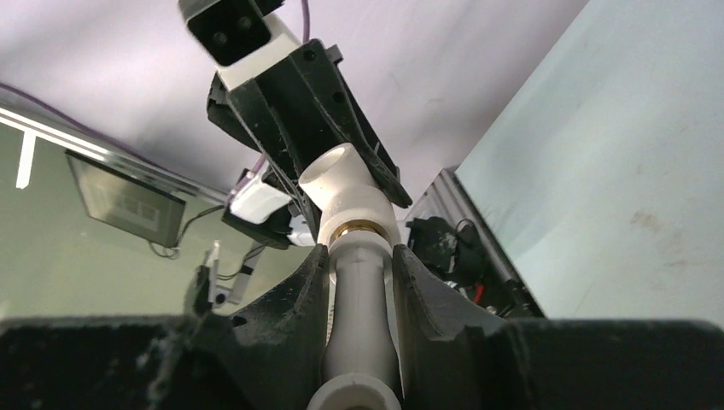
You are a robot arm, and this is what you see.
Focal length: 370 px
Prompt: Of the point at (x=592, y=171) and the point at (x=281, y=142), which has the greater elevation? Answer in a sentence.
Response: The point at (x=281, y=142) is higher.

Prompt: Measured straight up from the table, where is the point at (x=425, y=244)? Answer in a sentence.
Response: Its height is 0.135 m.

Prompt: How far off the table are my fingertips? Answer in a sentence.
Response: The tips are 0.366 m up.

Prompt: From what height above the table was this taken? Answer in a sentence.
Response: The camera is at 0.423 m.

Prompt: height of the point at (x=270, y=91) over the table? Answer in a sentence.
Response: Its height is 0.423 m.

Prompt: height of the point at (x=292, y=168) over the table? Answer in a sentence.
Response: It's 0.394 m up.

